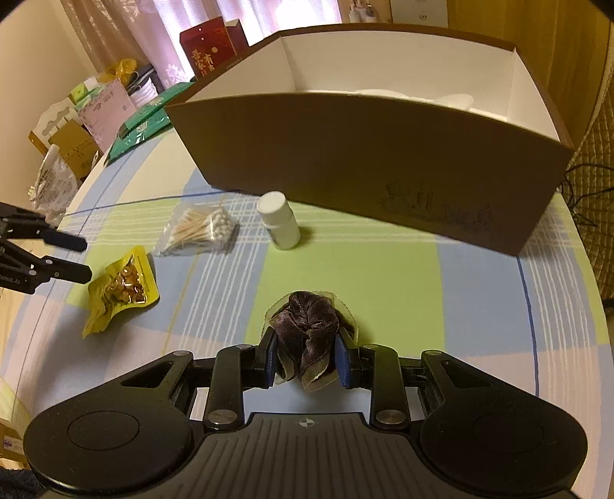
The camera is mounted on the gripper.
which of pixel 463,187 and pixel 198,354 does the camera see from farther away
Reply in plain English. Of the pair pixel 463,187 and pixel 198,354, the one farther out is pixel 198,354.
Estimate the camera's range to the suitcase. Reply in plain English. This image doesn't seem to have a suitcase in it.
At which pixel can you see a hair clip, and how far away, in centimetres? No hair clip in view, so I can't say.
